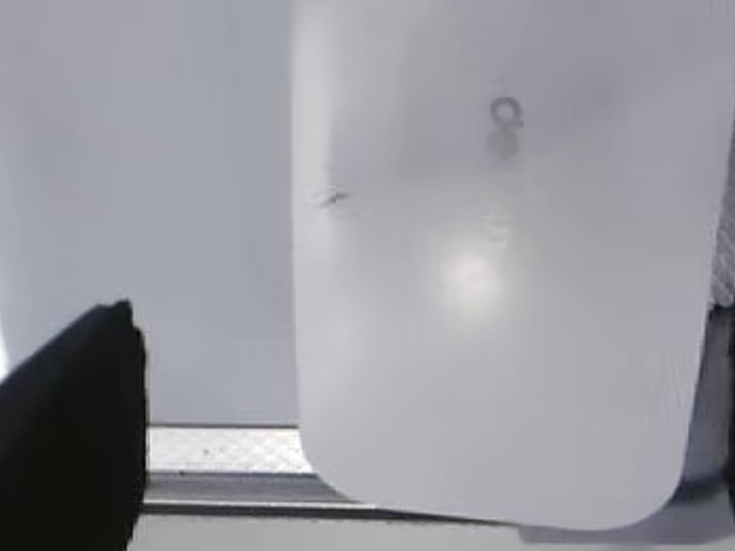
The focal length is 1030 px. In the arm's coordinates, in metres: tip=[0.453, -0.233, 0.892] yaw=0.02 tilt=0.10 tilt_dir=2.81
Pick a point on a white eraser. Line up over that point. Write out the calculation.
White eraser: pixel (522, 81)
Spot straight below the gripper: (447, 245)
Gap right in the picture ~ 0.009 m
Gap up in the picture ~ 0.025 m
Picture right, in the arm's axes = (cos(yaw), sin(yaw)) = (cos(0.02), sin(0.02)) = (1.000, 0.020)
Picture up, in the arm's axes = (-sin(yaw), cos(yaw)) = (-0.020, 1.000)
Move = gap right * picture right + gap up * picture up = 0.009 * (1.000, 0.020) + 0.025 * (-0.020, 1.000) = (0.008, 0.025) m
New position = tip + move = (0.453, -0.233) + (0.008, 0.025) = (0.461, -0.208) m
Distance to move = sqrt(0.008**2 + 0.025**2) = 0.026 m
Lined up to begin with (within 0.02 m)? 0.026 >= 0.02, so no
